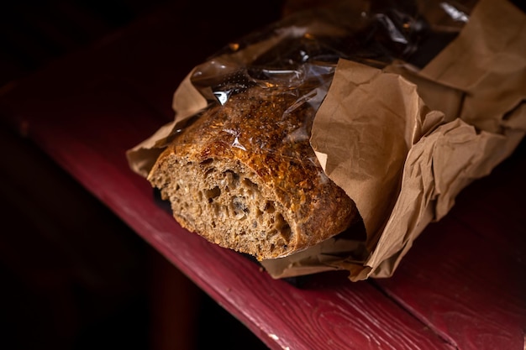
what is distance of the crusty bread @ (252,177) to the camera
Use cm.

58.4 cm.

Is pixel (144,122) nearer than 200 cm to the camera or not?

Yes.

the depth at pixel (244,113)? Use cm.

61.2 cm.

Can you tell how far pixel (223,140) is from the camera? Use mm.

596 mm.

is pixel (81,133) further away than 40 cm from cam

Yes.

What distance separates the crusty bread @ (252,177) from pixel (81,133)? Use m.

0.199 m.

